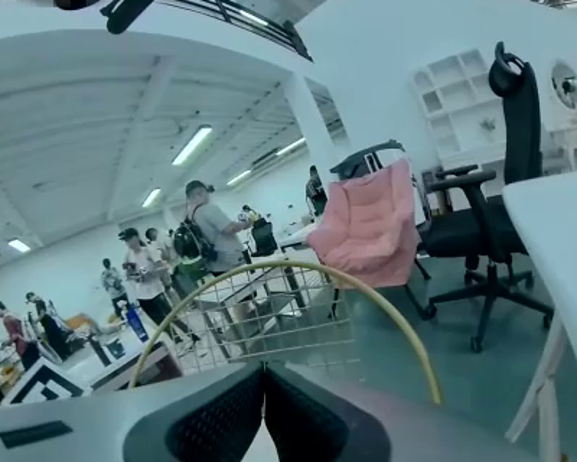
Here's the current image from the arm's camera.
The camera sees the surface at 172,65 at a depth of 1.50 m.
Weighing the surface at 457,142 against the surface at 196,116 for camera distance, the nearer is the surface at 457,142.
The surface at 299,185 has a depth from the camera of 5.34 m.
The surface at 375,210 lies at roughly 1.52 m from the camera.
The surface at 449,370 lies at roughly 0.69 m from the camera.
